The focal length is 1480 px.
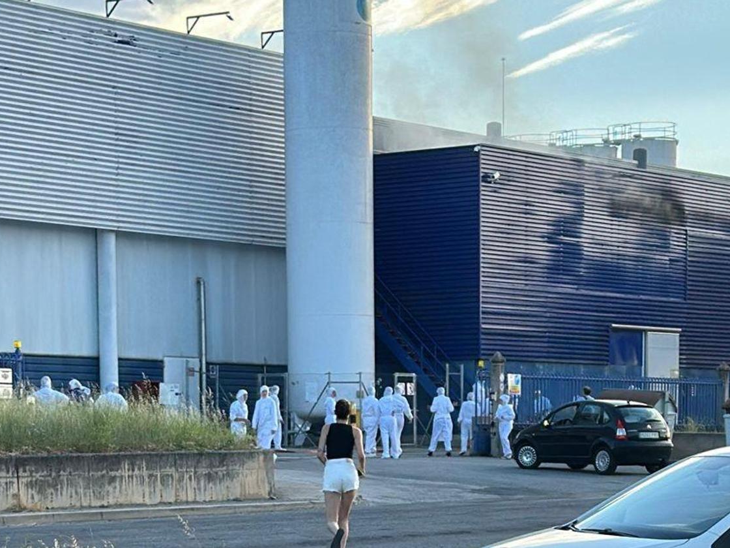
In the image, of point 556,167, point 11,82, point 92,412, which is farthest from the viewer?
point 556,167

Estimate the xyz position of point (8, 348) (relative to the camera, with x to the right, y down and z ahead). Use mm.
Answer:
(-9353, 1939, 38659)

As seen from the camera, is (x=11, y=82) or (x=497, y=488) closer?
(x=497, y=488)

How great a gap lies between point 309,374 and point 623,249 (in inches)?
531

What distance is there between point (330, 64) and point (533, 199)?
29.4 ft

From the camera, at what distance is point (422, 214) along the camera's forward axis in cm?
4554

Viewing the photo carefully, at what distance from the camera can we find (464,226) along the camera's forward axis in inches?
1756

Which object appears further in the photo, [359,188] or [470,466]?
[359,188]

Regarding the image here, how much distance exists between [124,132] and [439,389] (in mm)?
11422

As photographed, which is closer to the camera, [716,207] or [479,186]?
[479,186]

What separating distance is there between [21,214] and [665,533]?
31742 millimetres

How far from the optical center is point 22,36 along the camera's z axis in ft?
126

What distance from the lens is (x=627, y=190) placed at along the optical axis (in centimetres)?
4972

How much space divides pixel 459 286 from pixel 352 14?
9.10 meters

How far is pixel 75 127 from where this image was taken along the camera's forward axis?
131ft

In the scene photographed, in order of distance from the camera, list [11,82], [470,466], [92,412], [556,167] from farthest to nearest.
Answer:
[556,167]
[11,82]
[470,466]
[92,412]

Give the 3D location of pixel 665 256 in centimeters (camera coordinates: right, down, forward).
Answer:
(1040, -60, 5116)

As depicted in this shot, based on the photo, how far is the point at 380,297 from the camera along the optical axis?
46.6 m

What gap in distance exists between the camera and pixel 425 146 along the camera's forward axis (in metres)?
51.7

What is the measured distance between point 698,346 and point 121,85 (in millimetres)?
22927

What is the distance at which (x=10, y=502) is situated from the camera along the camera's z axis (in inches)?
815

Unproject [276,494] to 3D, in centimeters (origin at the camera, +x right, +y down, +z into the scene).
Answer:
(-146, 362, 2418)

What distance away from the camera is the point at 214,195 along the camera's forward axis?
143 ft
